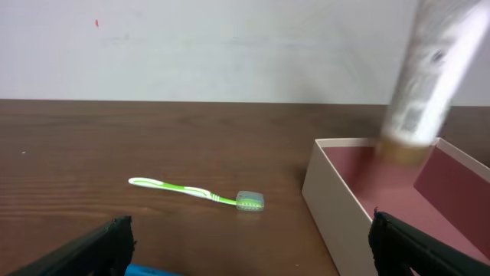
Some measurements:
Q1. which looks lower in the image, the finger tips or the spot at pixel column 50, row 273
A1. The spot at pixel column 50, row 273

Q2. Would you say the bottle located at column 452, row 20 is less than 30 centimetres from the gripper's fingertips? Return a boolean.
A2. True

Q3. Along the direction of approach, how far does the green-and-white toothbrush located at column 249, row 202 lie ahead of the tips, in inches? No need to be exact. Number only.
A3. 7

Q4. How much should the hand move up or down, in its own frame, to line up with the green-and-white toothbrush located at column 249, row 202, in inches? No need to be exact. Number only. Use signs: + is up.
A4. -6

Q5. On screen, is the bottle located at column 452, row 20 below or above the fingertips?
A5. Above

